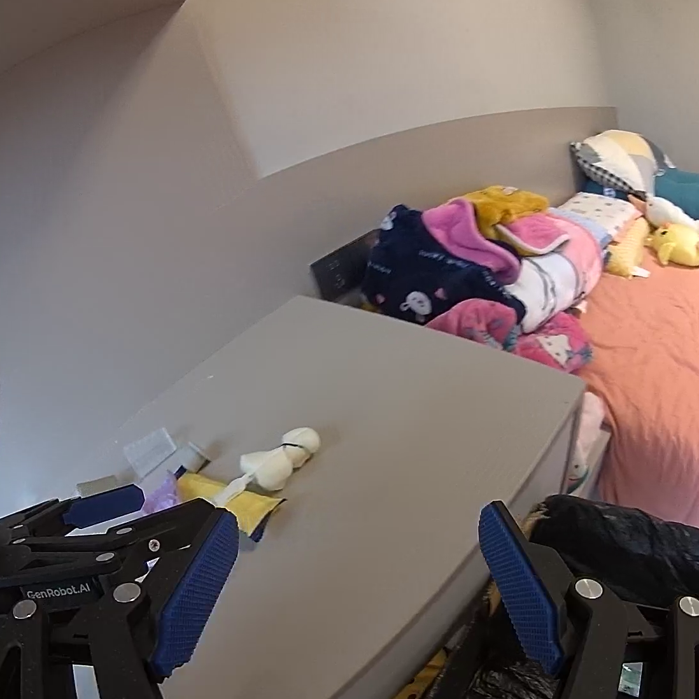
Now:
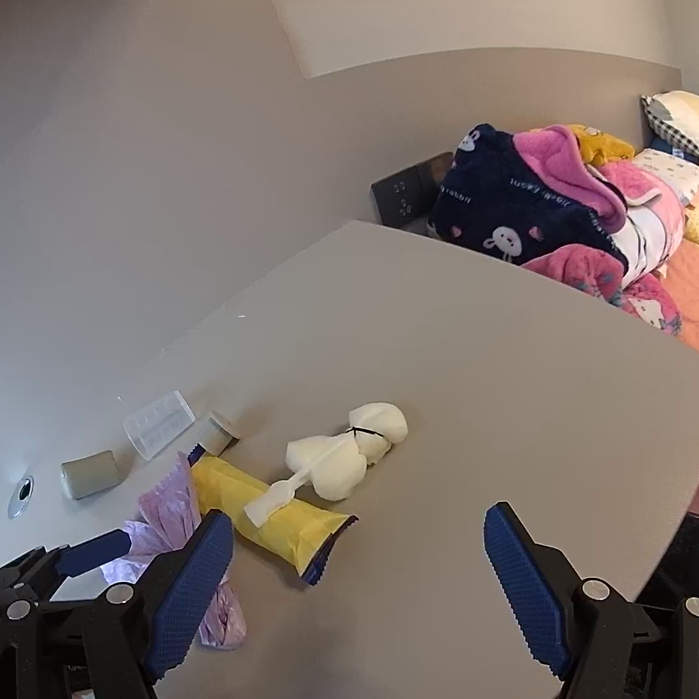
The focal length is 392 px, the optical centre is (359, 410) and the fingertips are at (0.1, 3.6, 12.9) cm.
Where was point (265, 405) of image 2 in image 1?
[228, 436]
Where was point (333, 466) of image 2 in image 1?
[270, 467]
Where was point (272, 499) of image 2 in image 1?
[230, 490]
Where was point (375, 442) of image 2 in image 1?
[298, 451]
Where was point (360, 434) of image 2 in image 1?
[288, 447]
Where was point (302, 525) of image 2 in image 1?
[250, 505]
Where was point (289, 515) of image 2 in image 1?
[242, 500]
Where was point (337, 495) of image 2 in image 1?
[273, 487]
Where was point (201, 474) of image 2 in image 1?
[184, 483]
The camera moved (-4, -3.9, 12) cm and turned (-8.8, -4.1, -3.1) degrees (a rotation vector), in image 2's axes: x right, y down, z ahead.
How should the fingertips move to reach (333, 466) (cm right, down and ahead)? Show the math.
In image 1: (270, 467)
Lens distortion: small
Without the rotation = (270, 467) rotated by (8.8, 4.1, 3.1) degrees = (299, 402)
Shift in y = 402 − 466 = -64 px
Pixels from centre = 402 − 410 = -8 px
Depth = (focal length × move down − pixels from centre × move ahead) / shift = (392 × (-3.9) − (-8) × 12) / (-64) = (-1528.8 − (-96)) / (-64) = -1432.8 / (-64) = 22.4 cm
Right of the camera = (x − centre x) × depth / focal length = (333 − 359) × 22.4 / 392 = -1.5 cm
Down from the camera = (y − centre y) × depth / focal length = (466 − 410) × 22.4 / 392 = 3.2 cm
Offset = (right, down, depth) − fingertips = (-1.5, 3.2, 22.4) − (0.1, 3.6, 12.9) = (-1.6, -0.4, 9.5) cm
Would the fingertips close on that exact spot? no
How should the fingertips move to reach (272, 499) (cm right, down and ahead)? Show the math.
In image 1: (230, 490)
Lens distortion: small
Without the rotation = (230, 490) rotated by (8.8, 4.1, 3.1) degrees = (260, 422)
Shift in y = 422 − 499 = -77 px
Pixels from centre = 422 − 410 = 12 px
Depth = (focal length × move down − pixels from centre × move ahead) / shift = (392 × (-3.9) − 12 × 12) / (-77) = (-1528.8 − 144) / (-77) = -1672.8 / (-77) = 21.7 cm
Right of the camera ≈ -5.0 cm
Down from the camera ≈ 5.1 cm
Offset = (right, down, depth) − fingertips = (-5.0, 5.1, 21.7) − (0.1, 3.6, 12.9) = (-5.1, 1.5, 8.8) cm
Would the fingertips close on that exact spot? no
